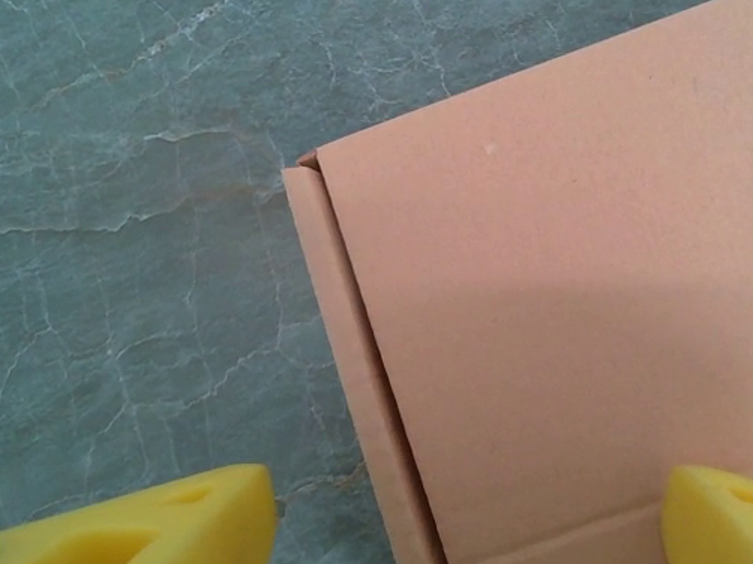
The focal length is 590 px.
In the end effector frame, the vertical misalignment between the approach axis and the box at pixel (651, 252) is 3 centimetres up.
